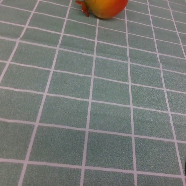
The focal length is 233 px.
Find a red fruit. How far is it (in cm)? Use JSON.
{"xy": [106, 8], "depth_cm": 35.2}
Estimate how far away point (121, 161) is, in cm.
21.6
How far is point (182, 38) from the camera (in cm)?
41.2
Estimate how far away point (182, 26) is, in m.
0.443
